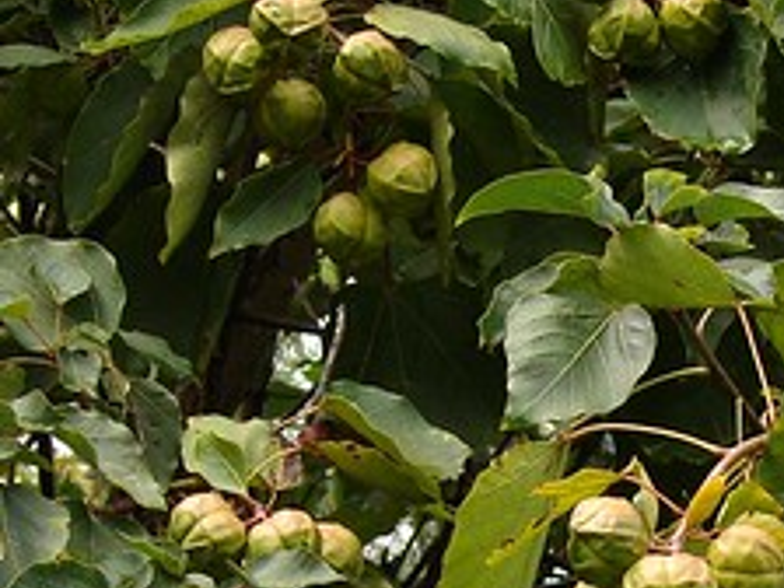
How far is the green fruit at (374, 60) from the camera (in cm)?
261.7
